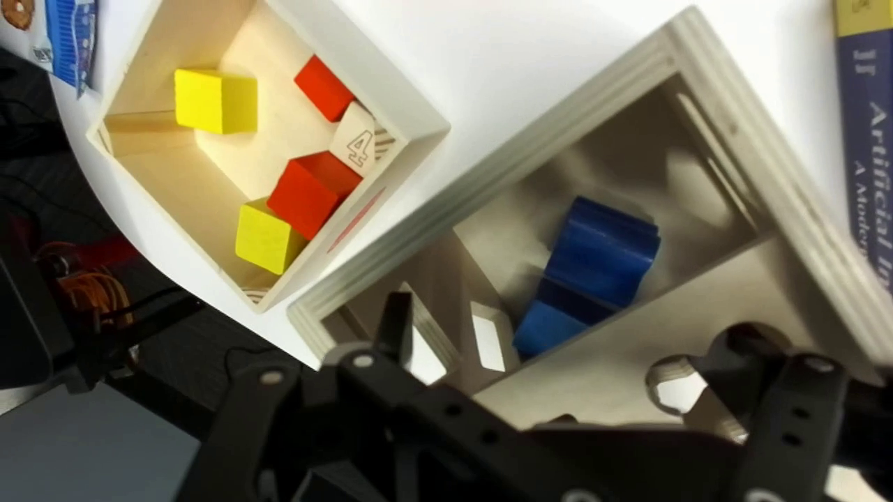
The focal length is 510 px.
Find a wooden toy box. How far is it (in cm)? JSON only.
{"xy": [203, 171], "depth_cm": 31.4}
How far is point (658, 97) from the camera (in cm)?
23.0
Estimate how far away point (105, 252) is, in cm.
41.1
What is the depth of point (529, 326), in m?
0.243
